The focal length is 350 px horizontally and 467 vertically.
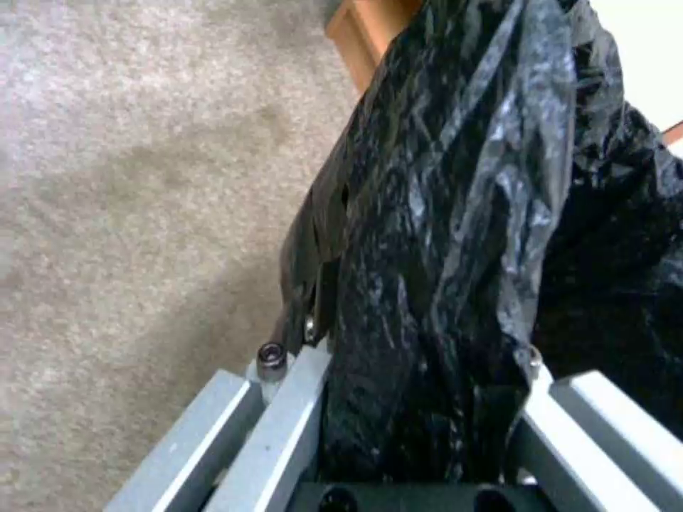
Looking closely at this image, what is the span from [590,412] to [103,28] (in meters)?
0.422

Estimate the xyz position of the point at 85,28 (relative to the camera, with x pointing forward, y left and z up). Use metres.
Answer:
(0.316, 0.235, 0.157)

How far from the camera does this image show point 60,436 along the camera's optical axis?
0.231 m

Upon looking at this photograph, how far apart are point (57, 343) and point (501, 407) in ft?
0.953

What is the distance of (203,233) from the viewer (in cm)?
34.0

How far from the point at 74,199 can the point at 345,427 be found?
0.295 meters

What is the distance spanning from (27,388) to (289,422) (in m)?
0.251

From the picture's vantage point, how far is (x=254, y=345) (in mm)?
342

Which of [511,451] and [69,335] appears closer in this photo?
[511,451]

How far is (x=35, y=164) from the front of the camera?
10.33 inches

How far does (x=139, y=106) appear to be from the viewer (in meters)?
0.331

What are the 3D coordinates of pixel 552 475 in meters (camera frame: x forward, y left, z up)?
(0.066, -0.041, -0.032)

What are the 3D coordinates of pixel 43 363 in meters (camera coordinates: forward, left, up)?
(0.235, 0.203, -0.056)

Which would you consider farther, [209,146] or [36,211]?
[209,146]

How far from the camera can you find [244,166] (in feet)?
1.293

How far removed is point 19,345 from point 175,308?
0.102m

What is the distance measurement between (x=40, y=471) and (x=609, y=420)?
30.1 cm

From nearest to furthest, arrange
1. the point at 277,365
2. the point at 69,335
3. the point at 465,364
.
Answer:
the point at 465,364
the point at 277,365
the point at 69,335

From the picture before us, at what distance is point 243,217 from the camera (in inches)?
14.79

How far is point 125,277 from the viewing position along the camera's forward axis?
0.283 meters

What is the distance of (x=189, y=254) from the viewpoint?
1.065 feet

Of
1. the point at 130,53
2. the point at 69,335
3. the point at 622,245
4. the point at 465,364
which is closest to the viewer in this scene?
the point at 465,364

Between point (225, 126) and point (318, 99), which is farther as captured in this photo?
point (318, 99)
